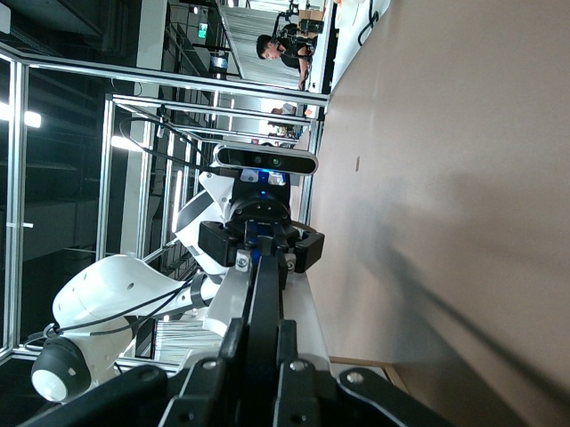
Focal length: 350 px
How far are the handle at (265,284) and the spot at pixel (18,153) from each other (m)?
I'd say 1.569 meters.

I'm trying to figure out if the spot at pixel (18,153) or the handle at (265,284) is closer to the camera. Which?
Looks like the handle at (265,284).

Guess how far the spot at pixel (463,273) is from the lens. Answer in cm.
Close to 27.6 centimeters.

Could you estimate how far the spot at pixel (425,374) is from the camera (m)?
It's roughly 0.319 meters from the lens.

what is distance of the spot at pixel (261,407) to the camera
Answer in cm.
Around 12.0 centimeters.

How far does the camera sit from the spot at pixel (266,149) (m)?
Its depth is about 0.316 meters.

